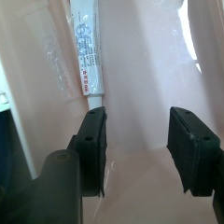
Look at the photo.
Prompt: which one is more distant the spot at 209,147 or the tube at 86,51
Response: I think the tube at 86,51.

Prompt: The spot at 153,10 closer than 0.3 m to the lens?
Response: Yes

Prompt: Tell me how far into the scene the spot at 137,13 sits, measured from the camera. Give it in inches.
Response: Looks like 8.3 in.

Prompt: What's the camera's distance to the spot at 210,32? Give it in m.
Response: About 0.199 m from the camera.

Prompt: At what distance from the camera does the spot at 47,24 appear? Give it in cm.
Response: Roughly 21.9 cm from the viewpoint.

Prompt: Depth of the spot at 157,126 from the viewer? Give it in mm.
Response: 222 mm or so.

